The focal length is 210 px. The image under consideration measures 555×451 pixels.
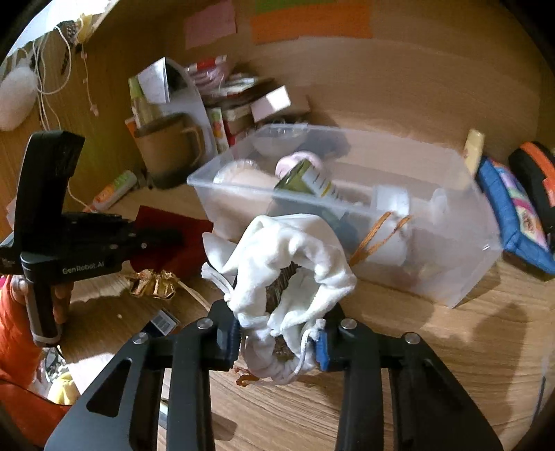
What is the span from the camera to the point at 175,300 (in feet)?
0.57

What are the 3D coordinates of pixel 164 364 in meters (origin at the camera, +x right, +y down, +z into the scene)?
(-0.042, 0.051, 0.063)

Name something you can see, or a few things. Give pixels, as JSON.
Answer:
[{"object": "clear bin", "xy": [461, 278]}]

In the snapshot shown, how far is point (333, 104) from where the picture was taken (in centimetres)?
30.4

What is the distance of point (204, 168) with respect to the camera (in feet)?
0.64

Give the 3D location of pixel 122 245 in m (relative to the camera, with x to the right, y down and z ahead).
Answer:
(-0.113, 0.011, 0.130)

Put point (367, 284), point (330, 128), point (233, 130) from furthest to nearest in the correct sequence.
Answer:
1. point (233, 130)
2. point (330, 128)
3. point (367, 284)

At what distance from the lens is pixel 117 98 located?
0.984 feet

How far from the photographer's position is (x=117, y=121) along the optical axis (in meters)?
0.32

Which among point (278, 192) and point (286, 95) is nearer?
point (278, 192)

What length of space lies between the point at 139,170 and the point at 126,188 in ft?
0.25

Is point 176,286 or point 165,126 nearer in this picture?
point 176,286

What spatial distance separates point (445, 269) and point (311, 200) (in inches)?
4.29

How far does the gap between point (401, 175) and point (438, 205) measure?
6.1 cm

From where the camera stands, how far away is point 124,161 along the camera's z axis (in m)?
0.37

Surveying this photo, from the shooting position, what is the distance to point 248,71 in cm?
32.3

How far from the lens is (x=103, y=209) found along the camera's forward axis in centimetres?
31.6

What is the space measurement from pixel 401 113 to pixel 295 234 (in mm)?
320
